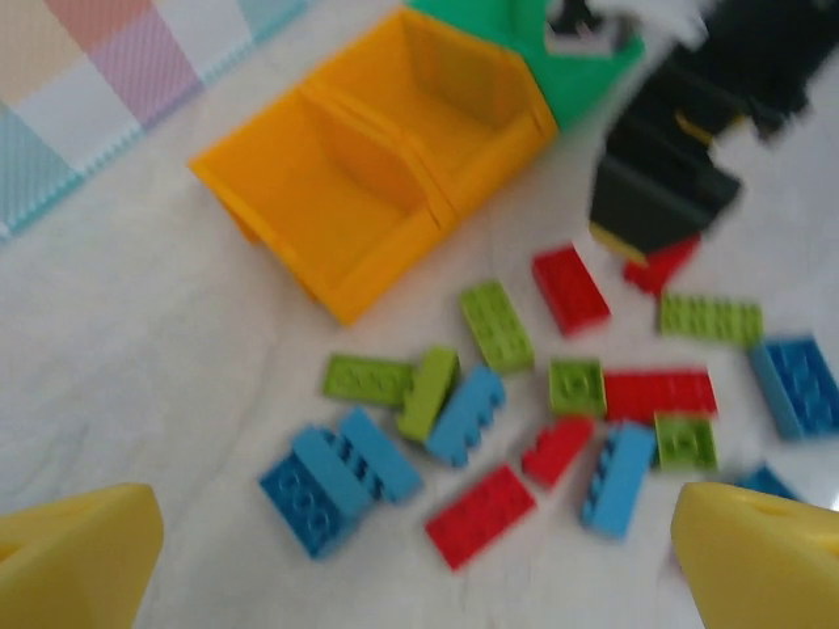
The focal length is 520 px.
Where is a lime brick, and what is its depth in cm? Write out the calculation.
Position in the image: (490, 315)
Edge pixels: (476, 287), (517, 370)
Apparent size = sqrt((517 - 476)^2 + (370 - 287)^2) = 93 px
Physical size ≈ 6.5 cm
Distance = focal length * physical size / apparent size = 520 * 6.5 / 93 = 36.3 cm
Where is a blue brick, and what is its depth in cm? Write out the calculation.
Position in the image: (791, 367)
Edge pixels: (780, 340), (819, 436)
Apparent size = sqrt((819 - 780)^2 + (436 - 340)^2) = 104 px
Physical size ≈ 6.0 cm
Distance = focal length * physical size / apparent size = 520 * 6.0 / 104 = 30.0 cm
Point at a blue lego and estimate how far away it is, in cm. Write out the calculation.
Position in the image: (627, 452)
Edge pixels: (599, 533), (637, 427)
Apparent size = sqrt((637 - 599)^2 + (533 - 427)^2) = 113 px
Physical size ≈ 6.5 cm
Distance = focal length * physical size / apparent size = 520 * 6.5 / 113 = 29.9 cm
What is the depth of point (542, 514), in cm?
31.6
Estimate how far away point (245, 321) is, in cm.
41.9
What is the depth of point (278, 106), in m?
0.42
